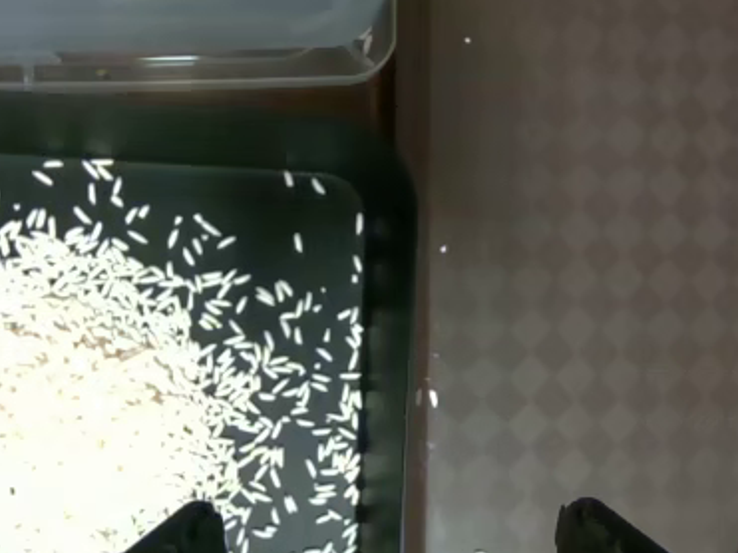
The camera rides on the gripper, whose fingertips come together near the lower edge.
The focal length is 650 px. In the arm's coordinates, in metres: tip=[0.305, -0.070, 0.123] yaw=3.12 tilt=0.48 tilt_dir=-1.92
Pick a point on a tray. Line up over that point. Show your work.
Tray: pixel (225, 154)
Going straight down, the gripper lands at: (320, 400)
Gap right in the picture ≈ -0.033 m
Gap up in the picture ≈ 0.082 m
Picture right, in the arm's axes = (cos(yaw), sin(yaw)) = (cos(3.12), sin(3.12)) = (-1.000, 0.022)
Picture up, in the arm's axes = (-sin(yaw), cos(yaw)) = (-0.022, -1.000)
Move = gap right × picture right + gap up × picture up = -0.033 × (-1.000, 0.022) + 0.082 × (-0.022, -1.000) = (0.031, -0.083) m
New position = tip + move = (0.305, -0.070) + (0.031, -0.083) = (0.336, -0.153) m
Length of the move = √(0.031² + (-0.083)²) = 0.089 m
Lined up before moving (within 0.02 m)? 0.089 ≥ 0.02, so no
